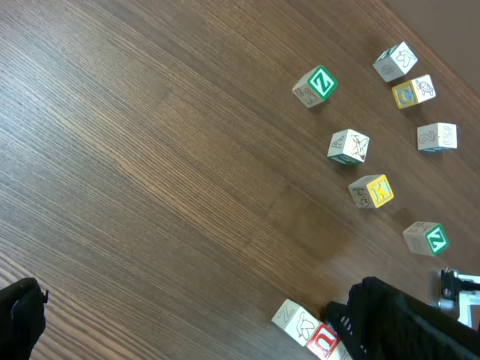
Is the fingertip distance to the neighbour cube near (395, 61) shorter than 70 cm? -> yep
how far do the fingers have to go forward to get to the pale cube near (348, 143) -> around 269 mm
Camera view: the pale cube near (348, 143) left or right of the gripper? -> right
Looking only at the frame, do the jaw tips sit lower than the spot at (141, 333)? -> nope
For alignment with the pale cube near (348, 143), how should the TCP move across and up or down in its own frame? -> 163 mm to the right, 48 mm down
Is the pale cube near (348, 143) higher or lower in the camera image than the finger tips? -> higher
